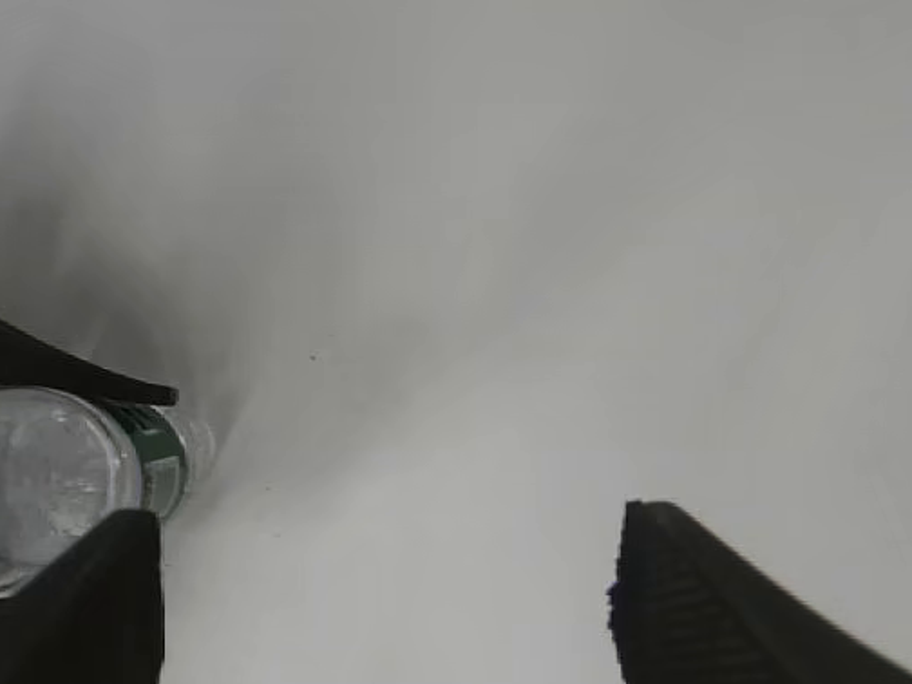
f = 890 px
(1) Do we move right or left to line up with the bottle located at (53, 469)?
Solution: Left.
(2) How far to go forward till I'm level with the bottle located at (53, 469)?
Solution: 115 mm.
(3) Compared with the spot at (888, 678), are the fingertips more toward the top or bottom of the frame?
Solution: Top.
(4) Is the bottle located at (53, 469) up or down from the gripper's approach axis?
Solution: Down.
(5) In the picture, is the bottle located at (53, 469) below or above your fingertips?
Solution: Above.
